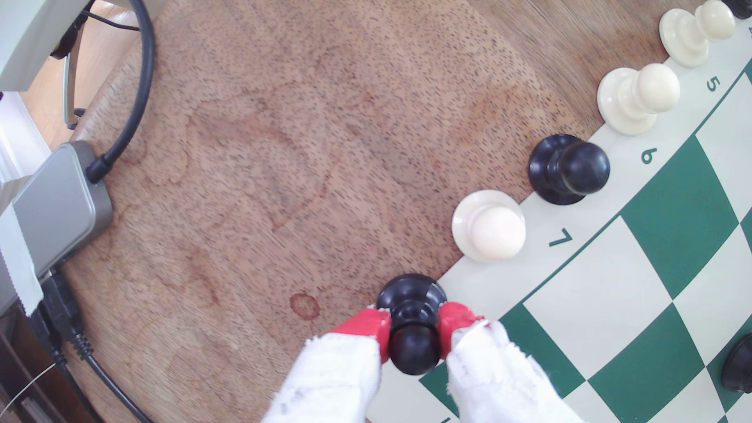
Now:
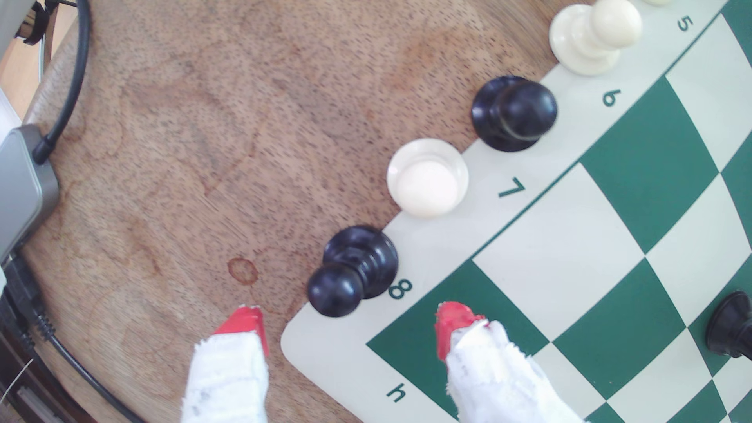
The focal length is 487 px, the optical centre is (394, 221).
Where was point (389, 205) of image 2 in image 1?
[450, 250]
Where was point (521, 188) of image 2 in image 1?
[568, 238]
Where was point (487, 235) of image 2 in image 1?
[536, 280]
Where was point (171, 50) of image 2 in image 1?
[243, 85]
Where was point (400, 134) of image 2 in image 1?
[464, 185]
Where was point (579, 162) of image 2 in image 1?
[620, 215]
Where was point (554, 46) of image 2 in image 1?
[601, 107]
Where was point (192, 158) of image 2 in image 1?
[262, 194]
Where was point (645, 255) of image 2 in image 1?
[673, 300]
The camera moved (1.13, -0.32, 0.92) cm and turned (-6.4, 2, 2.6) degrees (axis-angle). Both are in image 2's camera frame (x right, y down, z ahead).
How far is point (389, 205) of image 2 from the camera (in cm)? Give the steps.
In image 1: (450, 250)
Lens distortion: small
With the camera's turn undone = (450, 250) rotated by (6.4, -2, -2.6) degrees = (433, 193)
Parallax in x = 433 - 389 = 44 px
Pixels from centre = 433 - 394 = 39 px
Depth = (focal length * move right - pixels from centre * move ahead) / parallax = (487 * 1.13 - 39 * 0.92) / 44 = (550.31 - 35.88) / 44 = 514.43 / 44 = 11.7 cm
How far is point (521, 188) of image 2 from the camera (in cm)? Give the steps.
In image 1: (568, 238)
Lens distortion: too large to triangulate
Depth by eye: about 11.5 cm
